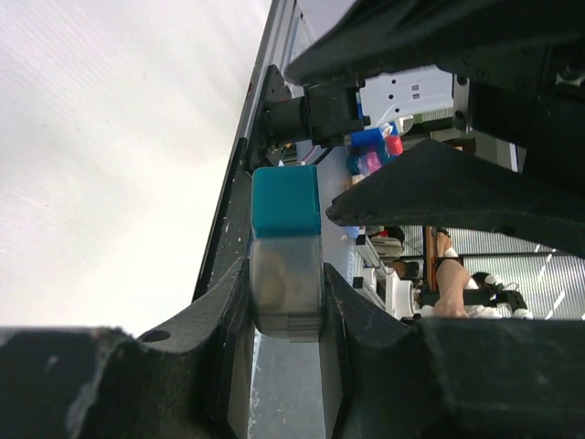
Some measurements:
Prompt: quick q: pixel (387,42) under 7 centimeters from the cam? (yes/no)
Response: No

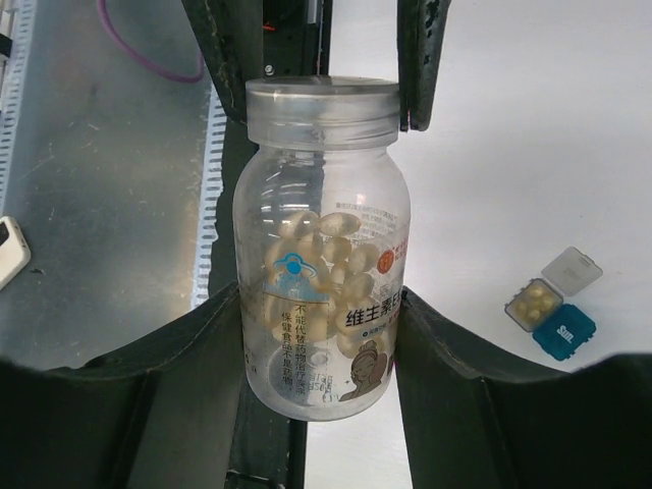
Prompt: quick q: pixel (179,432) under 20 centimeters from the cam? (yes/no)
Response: Yes

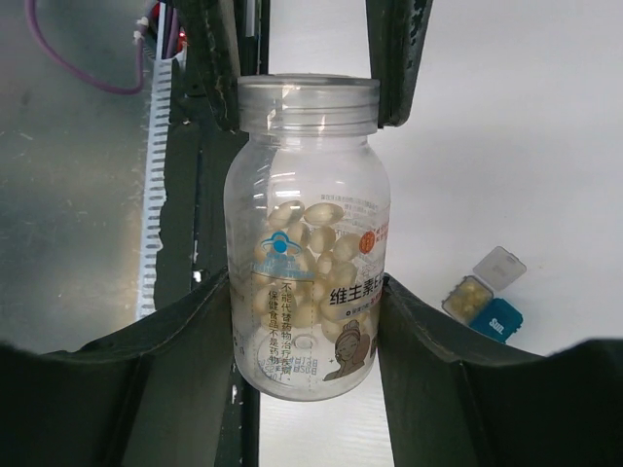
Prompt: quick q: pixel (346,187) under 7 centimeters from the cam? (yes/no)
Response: No

